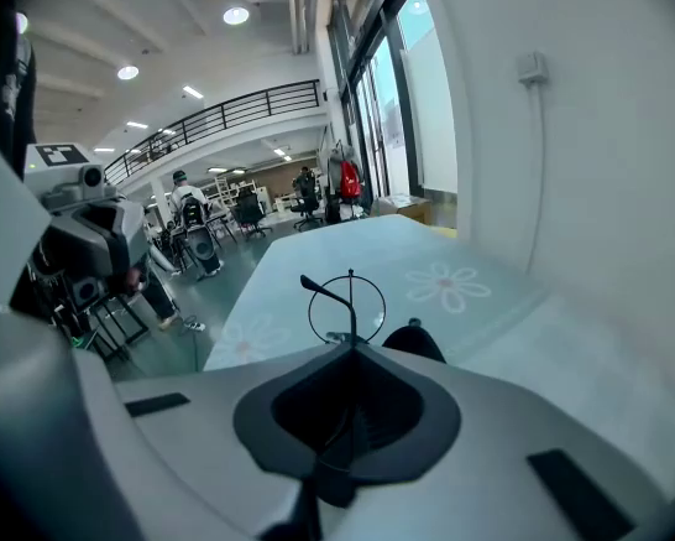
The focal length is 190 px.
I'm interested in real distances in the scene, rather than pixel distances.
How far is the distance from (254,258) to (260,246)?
0.548 metres

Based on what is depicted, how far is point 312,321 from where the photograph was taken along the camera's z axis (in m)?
0.314

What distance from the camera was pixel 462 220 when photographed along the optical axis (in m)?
0.705

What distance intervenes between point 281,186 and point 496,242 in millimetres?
5351

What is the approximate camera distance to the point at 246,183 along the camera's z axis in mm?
4762

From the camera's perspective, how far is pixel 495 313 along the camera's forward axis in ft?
0.715

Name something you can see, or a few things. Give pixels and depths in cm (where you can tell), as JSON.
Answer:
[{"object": "thin wire-framed glasses", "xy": [349, 306]}, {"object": "case", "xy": [417, 339], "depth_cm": 19.2}]

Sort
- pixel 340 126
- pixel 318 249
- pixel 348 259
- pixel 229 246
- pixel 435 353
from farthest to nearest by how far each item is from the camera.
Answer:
pixel 229 246, pixel 340 126, pixel 318 249, pixel 348 259, pixel 435 353

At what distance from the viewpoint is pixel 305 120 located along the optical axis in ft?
12.238

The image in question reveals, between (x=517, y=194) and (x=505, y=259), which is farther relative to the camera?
(x=505, y=259)

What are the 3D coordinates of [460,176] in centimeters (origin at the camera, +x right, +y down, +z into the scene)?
(51.8, -39.5, 62.6)

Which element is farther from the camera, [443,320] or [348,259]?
[348,259]

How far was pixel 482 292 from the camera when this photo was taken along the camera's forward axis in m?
0.262

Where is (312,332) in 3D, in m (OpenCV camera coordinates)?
(-0.041, 0.098, 0.291)

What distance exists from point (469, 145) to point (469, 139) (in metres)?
0.025

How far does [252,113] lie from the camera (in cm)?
353.9

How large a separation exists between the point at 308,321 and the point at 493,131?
80.8cm

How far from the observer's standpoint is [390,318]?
0.277 meters
